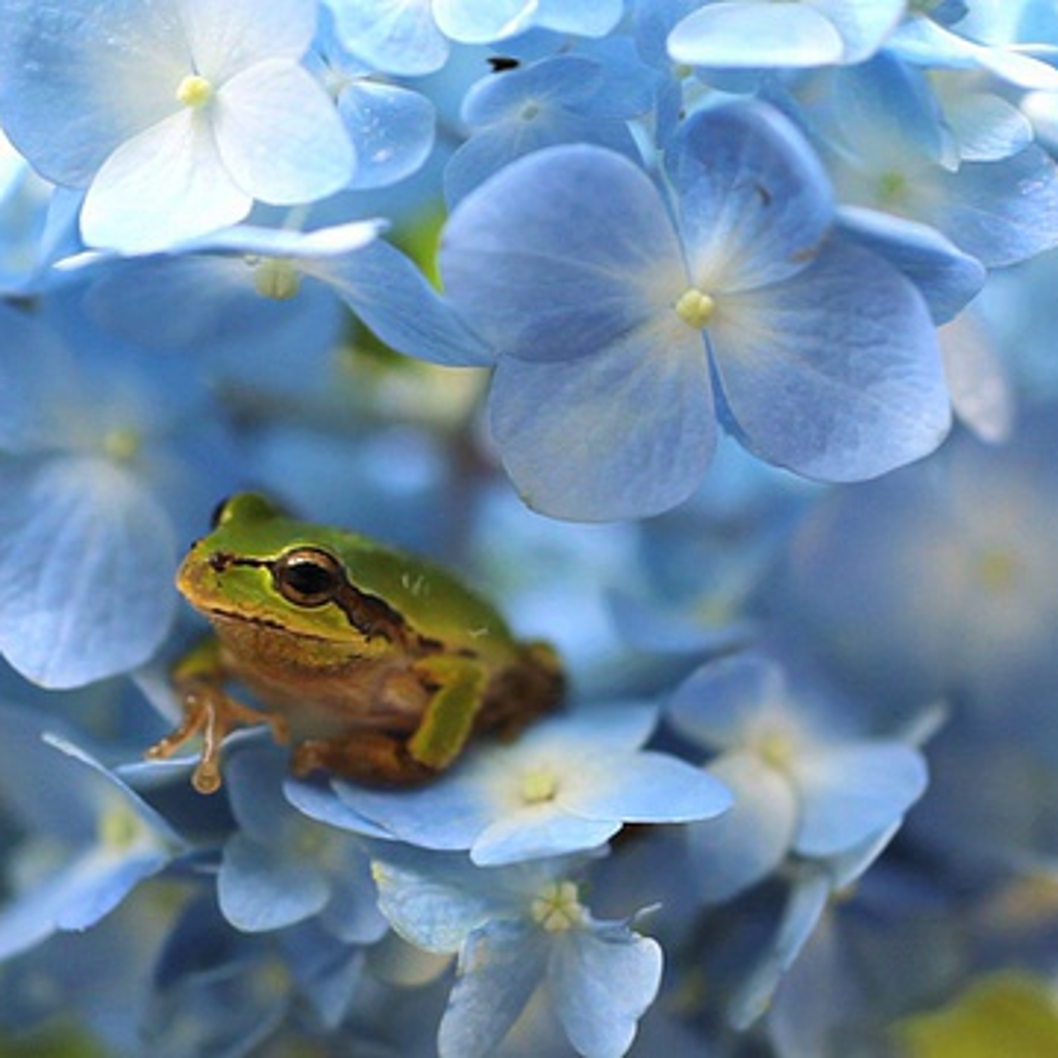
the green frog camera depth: 21.7 centimeters.
